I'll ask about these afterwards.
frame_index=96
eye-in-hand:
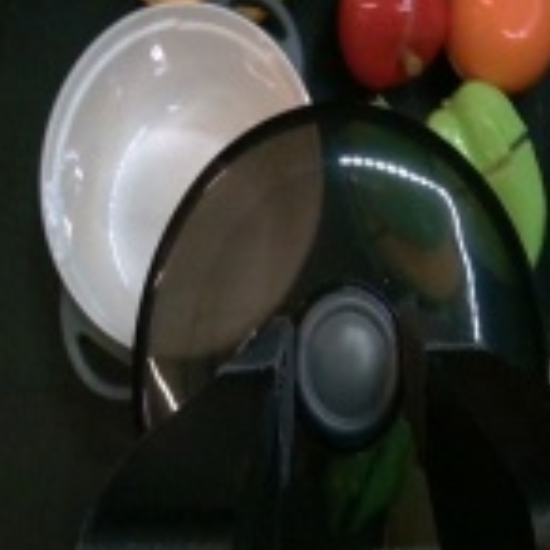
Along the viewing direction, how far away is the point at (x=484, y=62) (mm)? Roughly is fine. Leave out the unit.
267
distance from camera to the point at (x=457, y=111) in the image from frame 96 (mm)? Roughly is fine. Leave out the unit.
262
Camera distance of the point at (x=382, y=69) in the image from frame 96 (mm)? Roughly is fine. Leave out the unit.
275
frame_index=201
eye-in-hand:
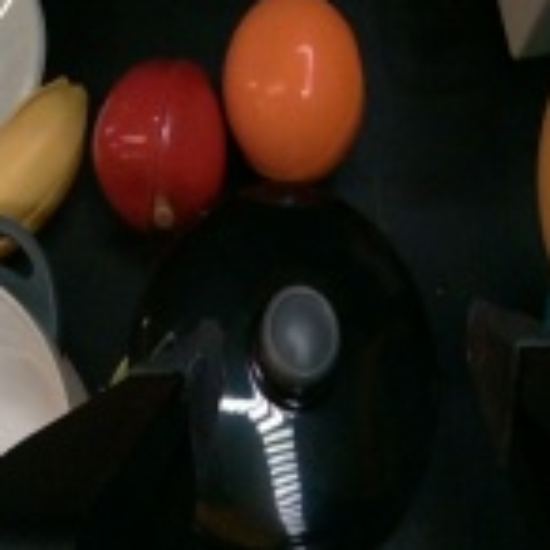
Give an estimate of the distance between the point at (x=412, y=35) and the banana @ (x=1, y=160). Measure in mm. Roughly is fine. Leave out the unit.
185
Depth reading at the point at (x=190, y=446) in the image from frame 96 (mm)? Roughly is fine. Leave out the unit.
88
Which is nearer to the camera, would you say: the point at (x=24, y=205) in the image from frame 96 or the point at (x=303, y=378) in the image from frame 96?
point at (x=303, y=378) in the image from frame 96
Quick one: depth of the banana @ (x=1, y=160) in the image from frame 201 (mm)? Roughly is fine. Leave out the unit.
241
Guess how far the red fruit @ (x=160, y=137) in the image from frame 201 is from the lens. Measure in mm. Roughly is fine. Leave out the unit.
218
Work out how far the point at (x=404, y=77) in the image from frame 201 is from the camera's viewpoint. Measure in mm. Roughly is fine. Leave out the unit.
274
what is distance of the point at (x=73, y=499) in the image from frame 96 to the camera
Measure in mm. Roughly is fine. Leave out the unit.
269
